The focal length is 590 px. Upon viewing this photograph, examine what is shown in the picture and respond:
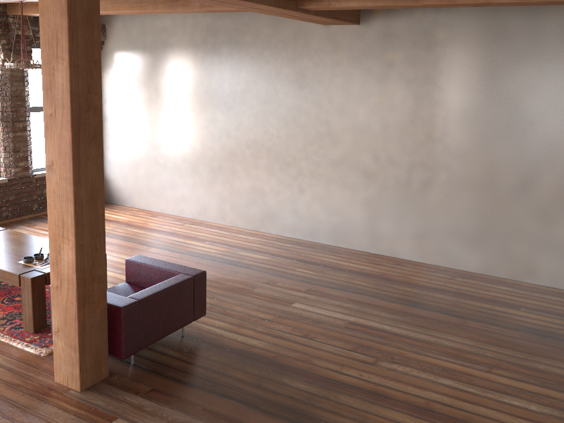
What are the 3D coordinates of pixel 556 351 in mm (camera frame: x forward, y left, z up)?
(5527, -2534, -1287)

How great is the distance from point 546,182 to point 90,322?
531 cm

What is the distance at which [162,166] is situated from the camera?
392 inches

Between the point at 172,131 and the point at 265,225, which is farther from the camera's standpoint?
the point at 172,131

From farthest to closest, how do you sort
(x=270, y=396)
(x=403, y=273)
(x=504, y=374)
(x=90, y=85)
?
(x=403, y=273), (x=504, y=374), (x=270, y=396), (x=90, y=85)

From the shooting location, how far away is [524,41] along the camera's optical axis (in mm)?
6807

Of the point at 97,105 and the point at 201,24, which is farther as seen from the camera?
the point at 201,24

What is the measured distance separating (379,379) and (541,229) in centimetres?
339

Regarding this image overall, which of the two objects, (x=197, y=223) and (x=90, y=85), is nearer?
(x=90, y=85)

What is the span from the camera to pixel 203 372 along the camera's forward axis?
497 centimetres

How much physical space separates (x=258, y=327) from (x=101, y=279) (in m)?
1.79

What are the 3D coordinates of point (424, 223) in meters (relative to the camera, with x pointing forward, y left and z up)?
(7.85, -1.87, -0.15)

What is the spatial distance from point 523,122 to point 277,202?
11.9 ft

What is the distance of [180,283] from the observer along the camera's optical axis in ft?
17.3

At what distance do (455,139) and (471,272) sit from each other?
1715mm

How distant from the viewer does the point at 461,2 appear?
543 cm

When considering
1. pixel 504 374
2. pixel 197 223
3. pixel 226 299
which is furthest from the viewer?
pixel 197 223

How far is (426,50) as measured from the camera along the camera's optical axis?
7.39m

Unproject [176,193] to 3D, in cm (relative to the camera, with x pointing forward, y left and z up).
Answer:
(992, 175, 31)

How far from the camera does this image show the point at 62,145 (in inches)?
166

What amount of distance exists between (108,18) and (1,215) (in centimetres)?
370

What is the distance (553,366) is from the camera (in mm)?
5235

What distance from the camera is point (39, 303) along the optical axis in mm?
5527
